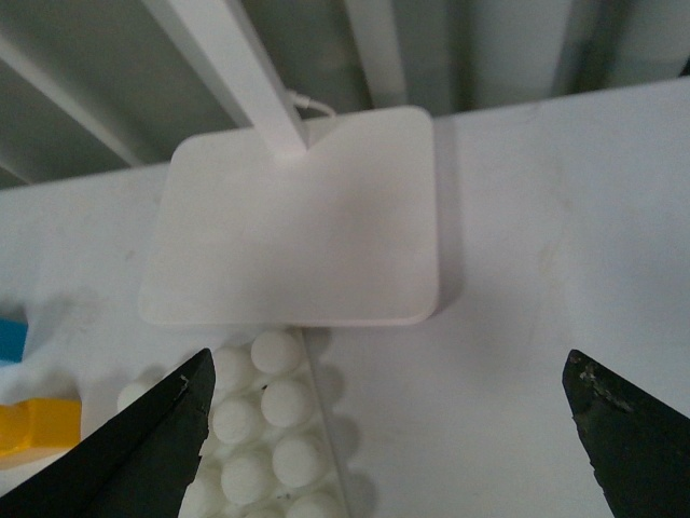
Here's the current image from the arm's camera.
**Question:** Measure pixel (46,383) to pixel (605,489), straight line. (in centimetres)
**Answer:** It comes to 37.6 cm.

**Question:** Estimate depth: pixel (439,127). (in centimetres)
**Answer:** Somewhere near 31.9 cm.

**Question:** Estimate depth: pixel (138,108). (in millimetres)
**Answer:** Roughly 423 mm from the viewpoint.

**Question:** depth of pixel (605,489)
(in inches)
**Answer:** Looks like 3.4 in.

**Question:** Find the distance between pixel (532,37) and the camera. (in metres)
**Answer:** 0.299 m, roughly.

